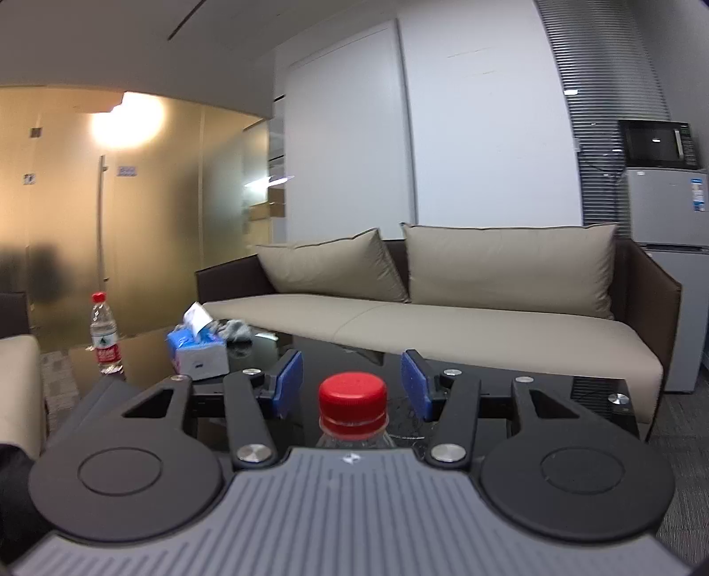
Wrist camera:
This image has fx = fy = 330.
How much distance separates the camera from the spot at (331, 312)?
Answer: 136 centimetres.
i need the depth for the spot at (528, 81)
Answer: 133 centimetres.
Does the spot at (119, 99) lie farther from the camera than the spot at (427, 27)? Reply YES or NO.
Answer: YES.
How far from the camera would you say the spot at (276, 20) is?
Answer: 262 centimetres.
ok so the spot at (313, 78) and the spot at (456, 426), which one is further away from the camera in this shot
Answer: The spot at (313, 78).
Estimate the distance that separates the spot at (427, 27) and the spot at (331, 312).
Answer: 187 centimetres.
